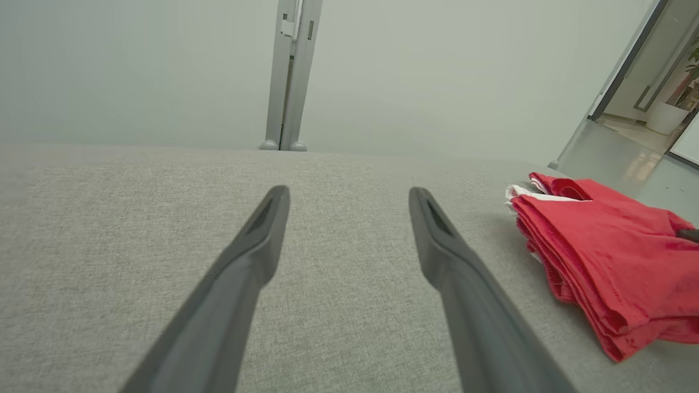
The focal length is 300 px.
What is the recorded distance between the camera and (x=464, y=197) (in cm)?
36.6

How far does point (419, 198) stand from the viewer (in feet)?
0.319

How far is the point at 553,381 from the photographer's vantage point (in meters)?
0.055

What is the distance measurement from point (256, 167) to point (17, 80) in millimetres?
494

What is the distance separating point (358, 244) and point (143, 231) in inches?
6.34

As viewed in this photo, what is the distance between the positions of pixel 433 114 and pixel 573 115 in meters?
0.561

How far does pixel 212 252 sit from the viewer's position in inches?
8.13

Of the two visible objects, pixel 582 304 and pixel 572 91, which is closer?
pixel 582 304

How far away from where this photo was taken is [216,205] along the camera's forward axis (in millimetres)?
248

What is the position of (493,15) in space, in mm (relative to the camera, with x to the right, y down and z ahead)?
(337, -423, 669)

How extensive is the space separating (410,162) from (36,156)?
1.372 ft

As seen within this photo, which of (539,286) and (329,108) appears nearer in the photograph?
(539,286)

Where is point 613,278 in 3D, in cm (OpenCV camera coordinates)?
(20.1, 6.3, 22.9)

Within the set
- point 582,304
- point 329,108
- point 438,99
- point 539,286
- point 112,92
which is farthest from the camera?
point 438,99

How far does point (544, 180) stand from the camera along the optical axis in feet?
1.426

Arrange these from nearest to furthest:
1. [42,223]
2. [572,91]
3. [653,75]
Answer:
[42,223], [572,91], [653,75]

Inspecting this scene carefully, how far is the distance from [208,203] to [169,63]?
1.357 ft

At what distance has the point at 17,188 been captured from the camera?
21.3 cm

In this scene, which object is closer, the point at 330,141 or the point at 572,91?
the point at 330,141

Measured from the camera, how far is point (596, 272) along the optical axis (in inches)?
9.12

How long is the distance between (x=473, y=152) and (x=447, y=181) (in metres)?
0.587

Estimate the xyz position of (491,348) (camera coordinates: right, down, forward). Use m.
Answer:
(0.028, 0.030, 0.061)

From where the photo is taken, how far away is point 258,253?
0.078 m
